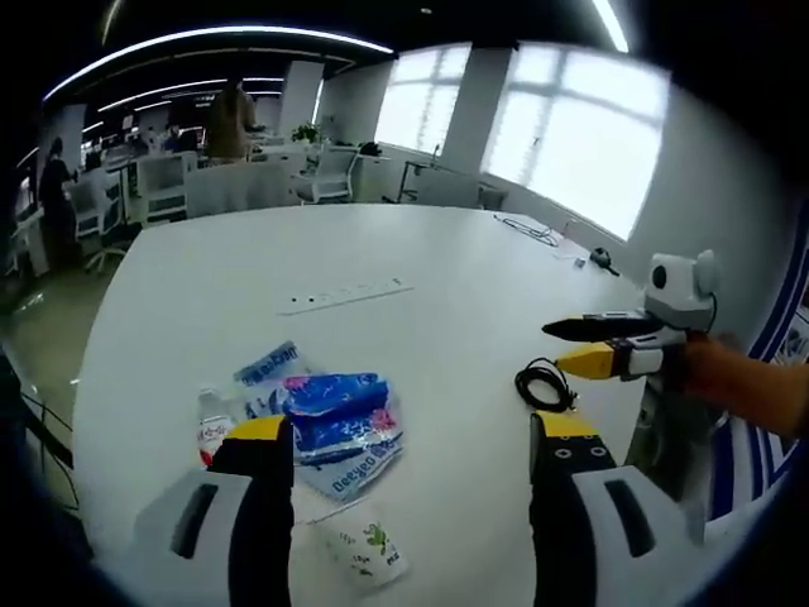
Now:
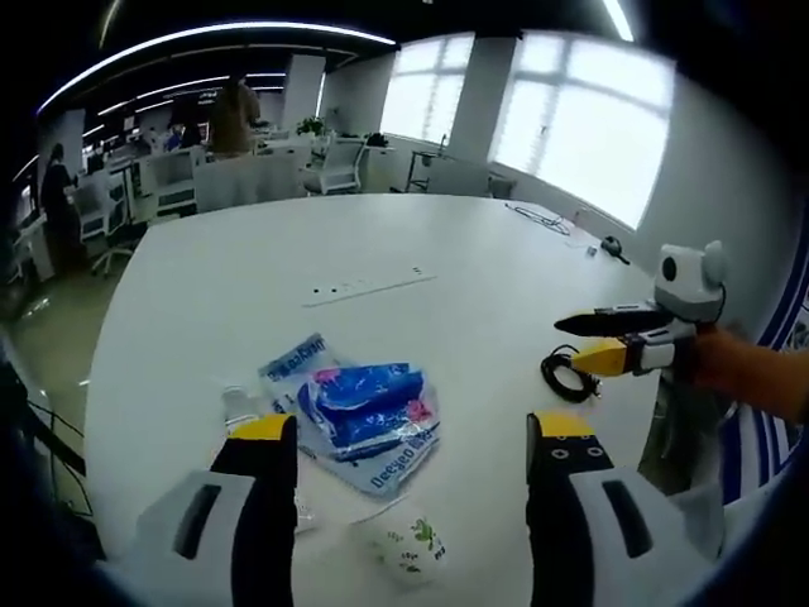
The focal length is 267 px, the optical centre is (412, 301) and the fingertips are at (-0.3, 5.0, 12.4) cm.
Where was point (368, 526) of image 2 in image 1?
[322, 526]
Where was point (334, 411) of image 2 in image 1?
[300, 417]
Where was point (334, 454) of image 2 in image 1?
[299, 458]
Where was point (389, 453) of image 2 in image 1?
[352, 460]
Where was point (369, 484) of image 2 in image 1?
[331, 488]
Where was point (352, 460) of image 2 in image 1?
[316, 465]
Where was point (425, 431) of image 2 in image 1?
[388, 441]
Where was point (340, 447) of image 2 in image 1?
[304, 451]
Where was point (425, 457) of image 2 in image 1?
[387, 465]
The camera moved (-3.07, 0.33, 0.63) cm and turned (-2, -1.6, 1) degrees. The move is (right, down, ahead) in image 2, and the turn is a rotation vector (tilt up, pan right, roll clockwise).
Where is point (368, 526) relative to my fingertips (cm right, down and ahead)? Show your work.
Same point in image 1: (322, 526)
Lens distortion: too large to triangulate
Depth ~ 14.9 cm
Right of the camera ~ -3.4 cm
Down from the camera ~ 17.4 cm
Offset = (right, down, depth) - fingertips = (-3.4, 17.4, 14.9) - (-0.3, 5.0, 12.4) = (-3.1, 12.4, 2.5) cm
Would the fingertips close on that exact spot? no
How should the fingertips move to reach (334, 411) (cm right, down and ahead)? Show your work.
Same point in image 1: (300, 417)
Lens distortion: too large to triangulate
Depth ~ 25.4 cm
Right of the camera ~ -8.1 cm
Down from the camera ~ 11.5 cm
Offset = (right, down, depth) - fingertips = (-8.1, 11.5, 25.4) - (-0.3, 5.0, 12.4) = (-7.8, 6.5, 13.0) cm
Would the fingertips close on that exact spot? no
